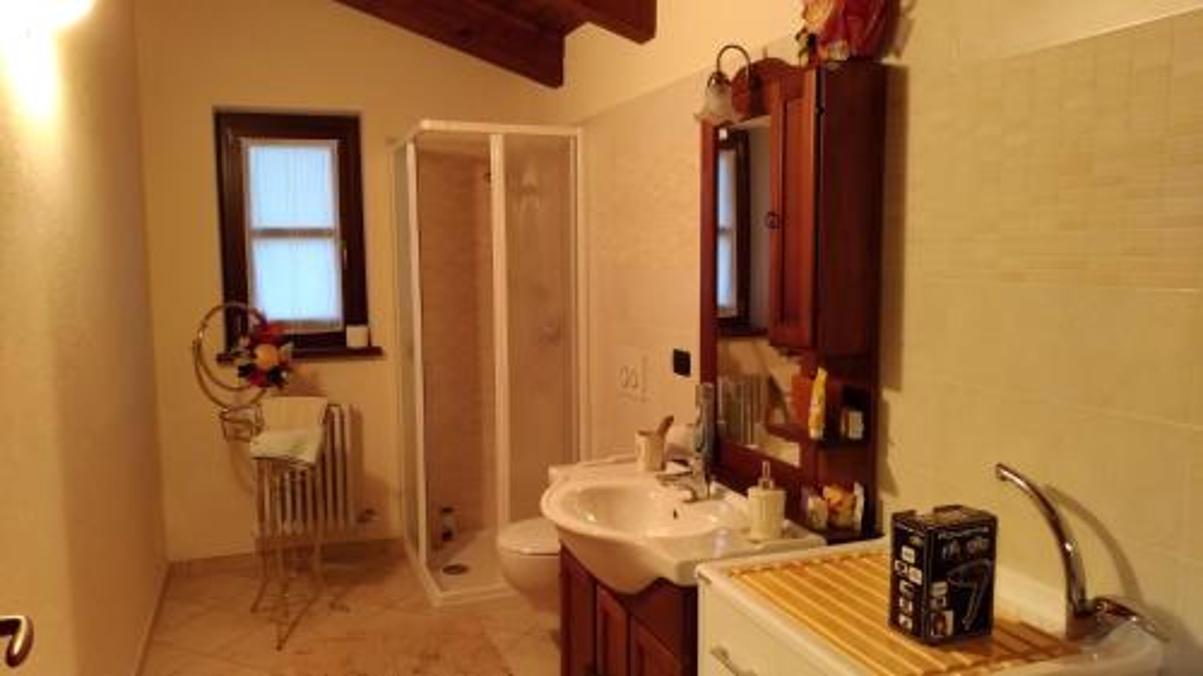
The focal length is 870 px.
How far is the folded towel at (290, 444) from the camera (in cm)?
343.6
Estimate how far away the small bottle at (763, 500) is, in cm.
185.6
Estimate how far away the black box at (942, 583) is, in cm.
136.1
